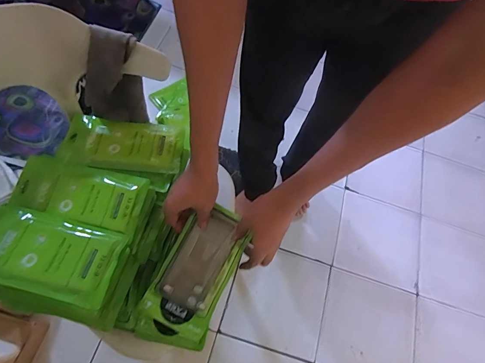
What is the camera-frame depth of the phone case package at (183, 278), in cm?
56.8
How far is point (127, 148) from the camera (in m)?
0.640
